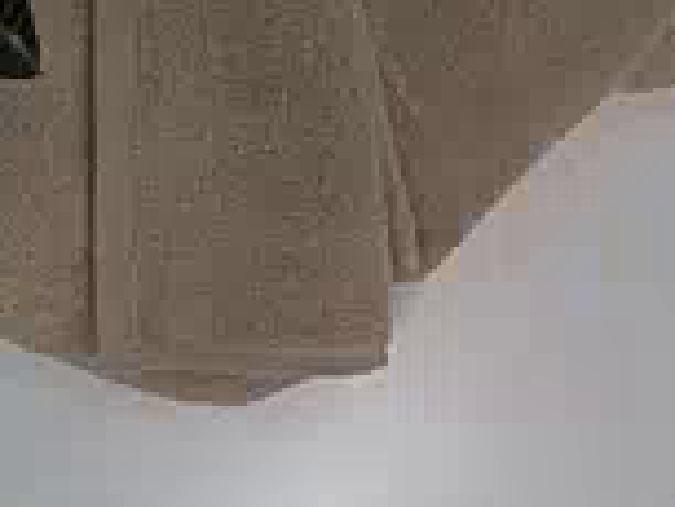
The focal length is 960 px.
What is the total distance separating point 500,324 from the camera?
0.42 meters

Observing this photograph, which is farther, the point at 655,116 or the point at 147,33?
the point at 655,116

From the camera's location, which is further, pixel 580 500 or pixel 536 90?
pixel 580 500

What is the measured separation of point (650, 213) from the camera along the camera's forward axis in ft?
1.41

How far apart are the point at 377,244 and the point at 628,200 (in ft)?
0.49

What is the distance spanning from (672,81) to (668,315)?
0.403ft

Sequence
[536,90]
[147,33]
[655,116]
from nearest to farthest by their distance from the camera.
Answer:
[147,33] < [536,90] < [655,116]

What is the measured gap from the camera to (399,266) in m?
0.36

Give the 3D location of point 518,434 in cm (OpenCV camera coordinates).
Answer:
(8.5, 8.5, 44.2)

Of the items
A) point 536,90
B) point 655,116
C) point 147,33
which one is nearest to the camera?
point 147,33

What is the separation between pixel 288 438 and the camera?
1.316 feet

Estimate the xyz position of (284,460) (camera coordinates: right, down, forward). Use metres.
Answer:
(-0.022, 0.088, 0.404)

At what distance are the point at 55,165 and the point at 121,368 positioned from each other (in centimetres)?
7.5

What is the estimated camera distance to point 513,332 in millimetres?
423

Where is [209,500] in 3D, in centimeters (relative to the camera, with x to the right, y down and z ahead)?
(-5.2, 10.3, 39.8)

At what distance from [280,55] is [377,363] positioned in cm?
11.1

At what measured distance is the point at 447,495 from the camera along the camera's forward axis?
0.44 metres

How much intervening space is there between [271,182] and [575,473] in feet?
0.78

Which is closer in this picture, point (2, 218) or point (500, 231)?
point (2, 218)

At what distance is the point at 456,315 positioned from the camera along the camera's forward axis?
40.9 centimetres

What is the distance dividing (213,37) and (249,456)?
0.573 ft

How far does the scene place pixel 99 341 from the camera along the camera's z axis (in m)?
0.33

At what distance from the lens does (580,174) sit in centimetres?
40.8
